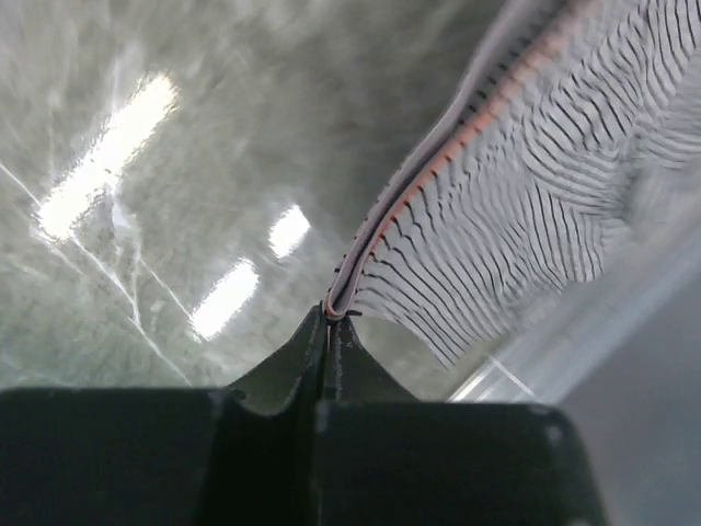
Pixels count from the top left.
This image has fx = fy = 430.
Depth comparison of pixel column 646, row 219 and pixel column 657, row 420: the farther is pixel column 657, row 420.
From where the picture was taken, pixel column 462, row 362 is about 339mm away.
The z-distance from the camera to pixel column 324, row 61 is 235mm.
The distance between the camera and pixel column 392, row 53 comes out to 243mm.
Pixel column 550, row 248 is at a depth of 299mm.
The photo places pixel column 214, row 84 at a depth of 226mm.
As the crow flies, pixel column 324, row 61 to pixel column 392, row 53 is 40mm.
